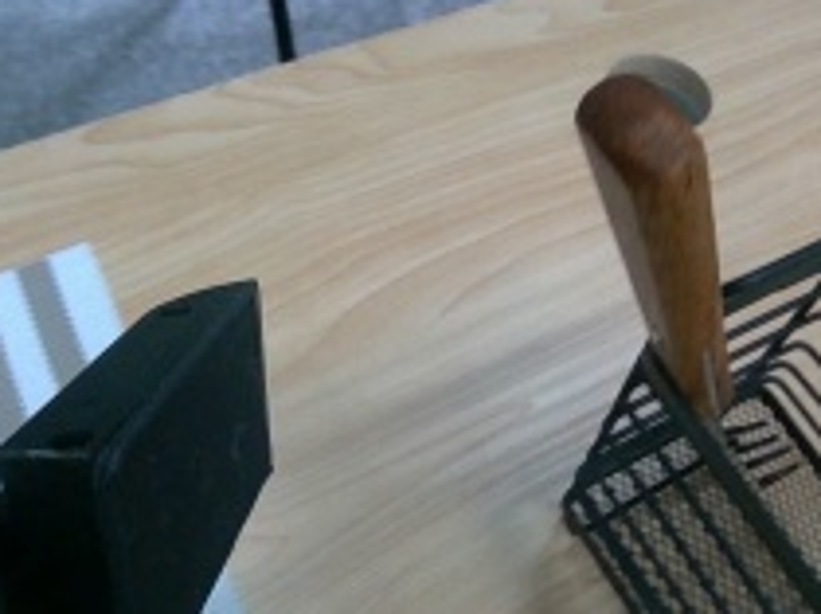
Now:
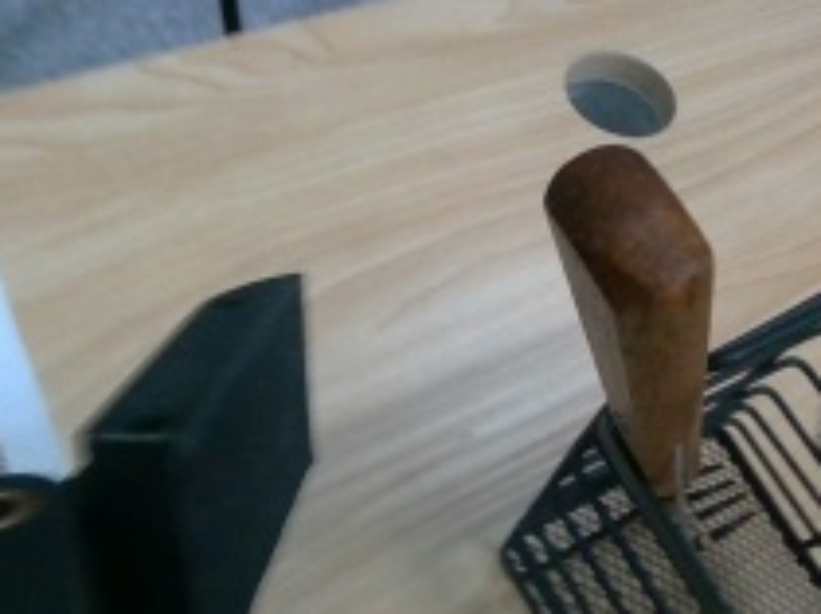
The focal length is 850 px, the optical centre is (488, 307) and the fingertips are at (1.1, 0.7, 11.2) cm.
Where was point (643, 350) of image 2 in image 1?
[657, 231]
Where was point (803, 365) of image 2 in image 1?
out of view
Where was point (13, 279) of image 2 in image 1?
[115, 282]
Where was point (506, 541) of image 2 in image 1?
[568, 493]
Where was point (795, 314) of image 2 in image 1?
[815, 249]
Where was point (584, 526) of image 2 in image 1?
[648, 475]
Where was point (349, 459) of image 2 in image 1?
[418, 431]
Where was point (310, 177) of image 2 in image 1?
[374, 181]
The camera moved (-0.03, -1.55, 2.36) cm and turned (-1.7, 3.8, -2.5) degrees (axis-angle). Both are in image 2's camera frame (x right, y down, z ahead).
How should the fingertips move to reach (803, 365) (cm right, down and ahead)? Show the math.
Match in image 1: out of view, so can't triangulate
Depth ≈ 30.3 cm
Right of the camera = (x - centre x) × depth / focal length = (803 - 488) × 30.3 / 850 = 11.2 cm
Down from the camera = (y - centre y) × depth / focal length = (365 - 307) × 30.3 / 850 = 2.1 cm
Offset = (right, down, depth) - fingertips = (11.2, 2.1, 30.3) - (1.1, 0.7, 11.2) = (10.1, 1.4, 19.1) cm
Is that point where the fingertips would close? no
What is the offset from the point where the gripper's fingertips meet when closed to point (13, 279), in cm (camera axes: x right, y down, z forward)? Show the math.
Match in image 1: (115, 282)
Lens distortion: small
Without the rotation = (115, 282) rotated by (1.7, -3.8, 2.5) degrees = (47, 237)
Shift in y = 237 - 279 = -42 px
Pixels from centre = 237 - 307 = -70 px
Depth = (focal length × move down - pixels from centre × move ahead) / shift = (850 × (-1.55) - (-70) × 2.36) / (-42) = (-1317.5 - (-165.2)) / (-42) = -1152.3 / (-42) = 27.4 cm
Right of the camera ≈ -15.5 cm
Down from the camera ≈ -0.9 cm
Offset = (right, down, depth) - fingertips = (-15.5, -0.9, 27.4) - (1.1, 0.7, 11.2) = (-16.6, -1.6, 16.2) cm
Is that point where the fingertips would close? no
